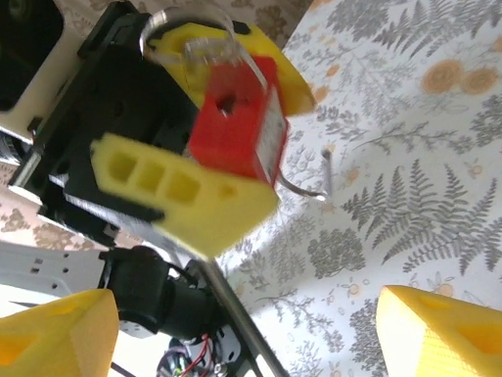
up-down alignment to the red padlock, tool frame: 0.03 m up
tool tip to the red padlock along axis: 0.04 m
